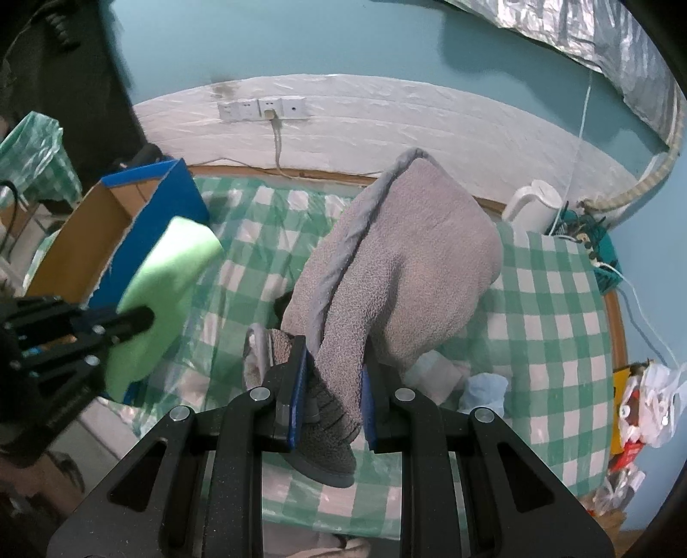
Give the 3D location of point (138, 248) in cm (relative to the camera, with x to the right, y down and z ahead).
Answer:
(-21.3, -3.2, 23.4)

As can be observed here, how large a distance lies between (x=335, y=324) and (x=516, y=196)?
76.1 cm

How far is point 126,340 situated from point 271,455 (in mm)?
170

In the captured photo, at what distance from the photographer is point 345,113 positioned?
716mm

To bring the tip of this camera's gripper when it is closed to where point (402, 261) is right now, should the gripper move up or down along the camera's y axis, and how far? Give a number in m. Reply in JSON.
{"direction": "up", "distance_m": 0.044}

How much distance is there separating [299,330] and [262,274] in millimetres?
205

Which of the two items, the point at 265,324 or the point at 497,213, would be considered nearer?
the point at 265,324

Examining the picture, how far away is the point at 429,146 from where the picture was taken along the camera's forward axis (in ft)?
2.420

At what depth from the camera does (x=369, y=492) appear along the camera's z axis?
0.183 m

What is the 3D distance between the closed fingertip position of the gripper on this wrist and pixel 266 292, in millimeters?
190

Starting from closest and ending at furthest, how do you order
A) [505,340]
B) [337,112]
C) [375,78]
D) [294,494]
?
[294,494] < [505,340] < [375,78] < [337,112]

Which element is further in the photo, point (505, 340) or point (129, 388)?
point (505, 340)

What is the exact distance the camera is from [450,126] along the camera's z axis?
25.67 inches

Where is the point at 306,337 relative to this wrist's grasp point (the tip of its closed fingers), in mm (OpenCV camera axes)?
(-12, -11, -18)

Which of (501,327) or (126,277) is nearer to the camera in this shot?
(126,277)

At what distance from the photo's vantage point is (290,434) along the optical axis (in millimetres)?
67

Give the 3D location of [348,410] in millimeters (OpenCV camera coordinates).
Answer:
(7, 57, 104)

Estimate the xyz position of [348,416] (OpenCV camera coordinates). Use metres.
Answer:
(0.007, 0.060, 0.104)

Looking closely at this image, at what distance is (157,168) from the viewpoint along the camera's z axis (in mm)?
300

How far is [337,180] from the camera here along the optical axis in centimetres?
94.4

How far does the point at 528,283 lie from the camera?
30.1cm

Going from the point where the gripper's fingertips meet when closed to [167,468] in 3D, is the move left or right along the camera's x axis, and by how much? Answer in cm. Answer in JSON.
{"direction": "left", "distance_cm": 4.2}

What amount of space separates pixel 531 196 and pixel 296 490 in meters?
0.835

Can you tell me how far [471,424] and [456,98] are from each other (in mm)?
811

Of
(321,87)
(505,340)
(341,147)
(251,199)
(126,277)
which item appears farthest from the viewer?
(341,147)

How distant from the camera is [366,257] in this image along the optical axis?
119 millimetres
